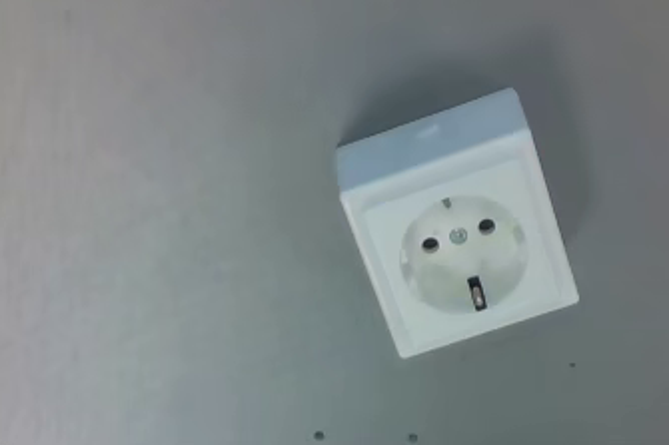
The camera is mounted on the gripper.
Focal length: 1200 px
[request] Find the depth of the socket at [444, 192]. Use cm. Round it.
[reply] 36 cm
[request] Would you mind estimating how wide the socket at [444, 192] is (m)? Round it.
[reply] 0.06 m
